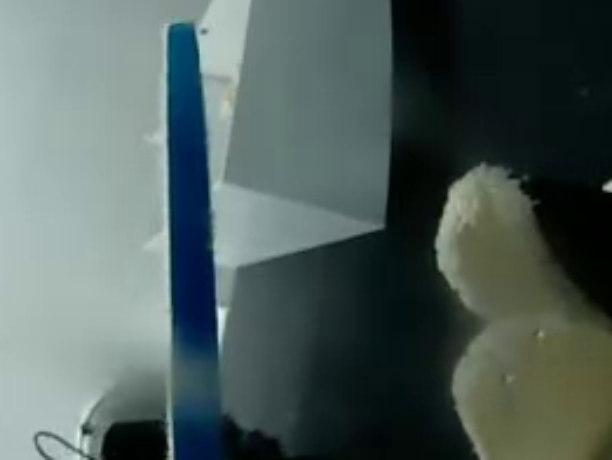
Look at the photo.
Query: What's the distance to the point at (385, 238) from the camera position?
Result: approximately 398 mm
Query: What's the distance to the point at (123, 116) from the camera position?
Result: approximately 1546 mm
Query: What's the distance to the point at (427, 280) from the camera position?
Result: approximately 339 mm
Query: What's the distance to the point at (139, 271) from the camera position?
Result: approximately 1521 mm
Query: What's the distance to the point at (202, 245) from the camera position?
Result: approximately 86 mm
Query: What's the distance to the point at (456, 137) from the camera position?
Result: approximately 343 mm
